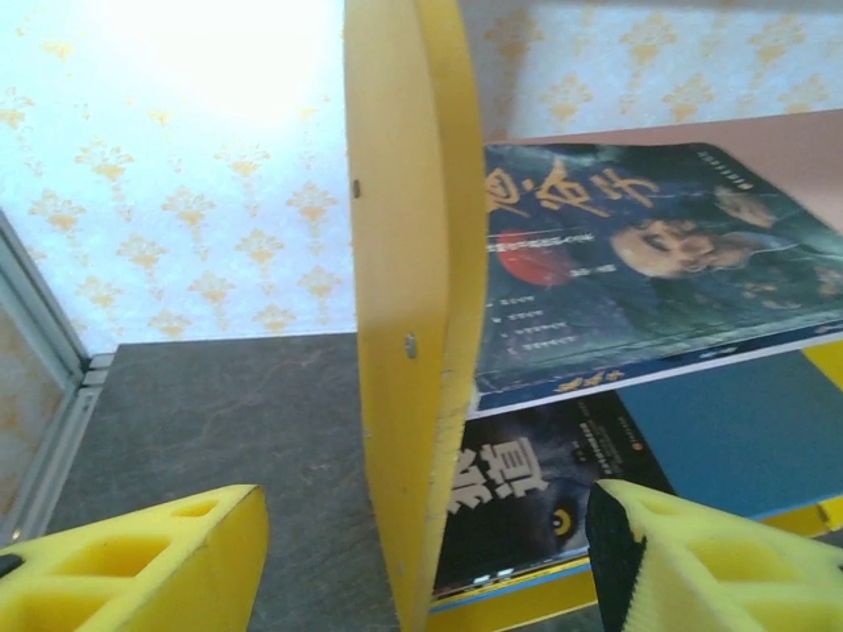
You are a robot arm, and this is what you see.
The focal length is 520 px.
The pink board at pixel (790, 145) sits 36.2 cm from the camera.
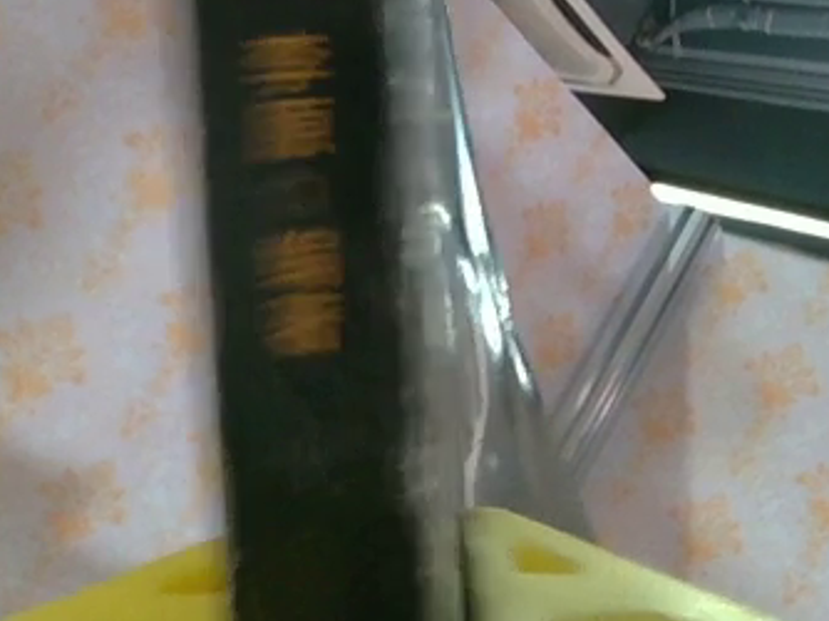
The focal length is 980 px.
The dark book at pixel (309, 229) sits 6.2 cm from the camera.
